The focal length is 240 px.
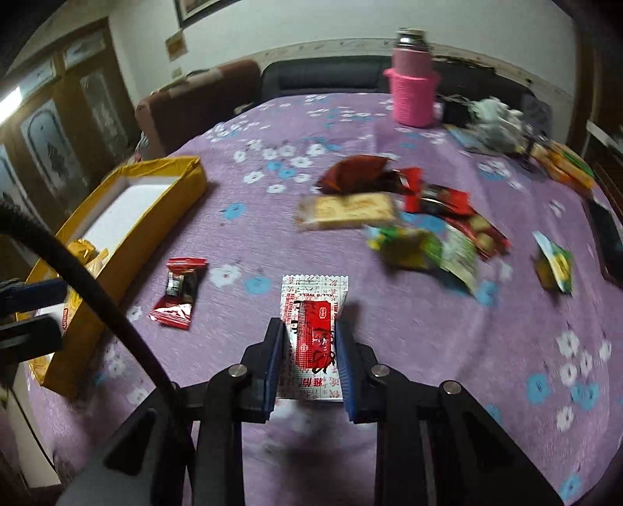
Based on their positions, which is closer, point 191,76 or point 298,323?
point 298,323

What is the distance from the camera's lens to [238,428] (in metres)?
0.056

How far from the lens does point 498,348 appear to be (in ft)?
0.361

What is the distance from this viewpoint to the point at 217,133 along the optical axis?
1.354ft

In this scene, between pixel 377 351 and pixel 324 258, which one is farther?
pixel 324 258

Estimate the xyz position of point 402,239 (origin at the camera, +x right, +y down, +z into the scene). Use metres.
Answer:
(0.060, -0.015, 0.146)

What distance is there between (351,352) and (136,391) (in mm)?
153

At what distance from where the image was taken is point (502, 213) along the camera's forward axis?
17.9 centimetres

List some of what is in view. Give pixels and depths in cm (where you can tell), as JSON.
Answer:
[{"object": "dark phone", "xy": [608, 238]}, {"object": "purple flowered tablecloth", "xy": [428, 370], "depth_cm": 11.4}, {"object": "white-and-red snack packet", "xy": [315, 331], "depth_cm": 11.0}, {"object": "pink bottle", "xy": [413, 86], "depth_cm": 27.0}, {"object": "small green-yellow packet", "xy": [555, 265]}]

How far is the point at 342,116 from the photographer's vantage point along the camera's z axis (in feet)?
1.286

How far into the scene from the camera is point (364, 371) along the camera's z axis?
0.078m

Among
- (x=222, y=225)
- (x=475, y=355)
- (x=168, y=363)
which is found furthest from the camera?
(x=222, y=225)

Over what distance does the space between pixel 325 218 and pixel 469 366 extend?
15.3 centimetres

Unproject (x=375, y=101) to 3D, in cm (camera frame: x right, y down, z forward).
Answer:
(14.9, -36.4, 43.6)

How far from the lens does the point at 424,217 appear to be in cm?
19.0

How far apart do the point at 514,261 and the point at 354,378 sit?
17.6 cm

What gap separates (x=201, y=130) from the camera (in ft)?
3.845

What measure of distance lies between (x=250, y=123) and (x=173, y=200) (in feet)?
1.027
